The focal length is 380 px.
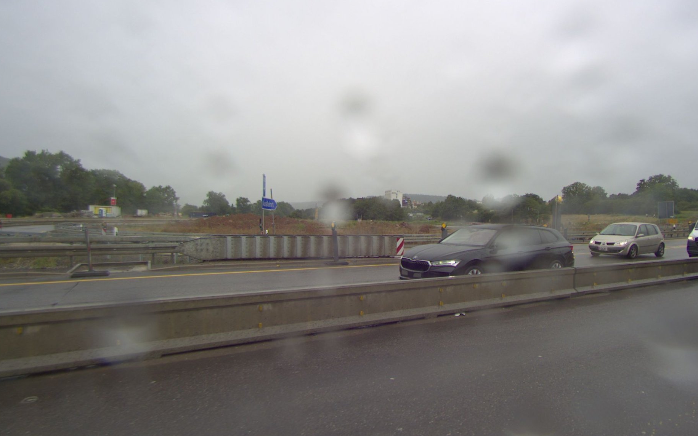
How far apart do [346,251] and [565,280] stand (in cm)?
844

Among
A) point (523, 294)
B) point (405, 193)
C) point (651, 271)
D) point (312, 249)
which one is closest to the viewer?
point (523, 294)

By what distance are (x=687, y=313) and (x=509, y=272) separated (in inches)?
236

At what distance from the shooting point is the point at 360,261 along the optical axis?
1524 cm

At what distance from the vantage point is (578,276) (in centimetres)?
811

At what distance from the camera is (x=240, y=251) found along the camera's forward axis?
1380 centimetres

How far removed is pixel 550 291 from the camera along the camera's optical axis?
747cm

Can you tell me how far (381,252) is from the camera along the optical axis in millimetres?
15651

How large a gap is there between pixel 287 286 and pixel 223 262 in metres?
2.88

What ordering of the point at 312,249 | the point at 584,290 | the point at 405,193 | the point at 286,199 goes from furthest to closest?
the point at 286,199 > the point at 405,193 > the point at 312,249 > the point at 584,290

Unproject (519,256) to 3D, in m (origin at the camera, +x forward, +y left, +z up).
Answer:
(7.84, -3.59, -0.78)

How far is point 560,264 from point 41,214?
78754 mm

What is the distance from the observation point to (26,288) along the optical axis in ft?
34.8

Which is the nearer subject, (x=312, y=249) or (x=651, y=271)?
(x=651, y=271)

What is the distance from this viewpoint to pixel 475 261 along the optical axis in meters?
6.75

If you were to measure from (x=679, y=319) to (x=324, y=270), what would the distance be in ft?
35.2

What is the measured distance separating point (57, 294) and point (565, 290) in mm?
13147

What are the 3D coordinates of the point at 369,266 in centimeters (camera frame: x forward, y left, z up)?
(1552, -86, -192)

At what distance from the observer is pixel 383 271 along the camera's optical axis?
15485mm

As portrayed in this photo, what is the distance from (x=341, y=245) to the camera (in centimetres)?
1480

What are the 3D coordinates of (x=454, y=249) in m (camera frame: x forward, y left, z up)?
(6.59, -1.87, -0.54)

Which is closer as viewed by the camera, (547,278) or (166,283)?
(547,278)

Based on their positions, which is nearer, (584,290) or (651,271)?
(584,290)
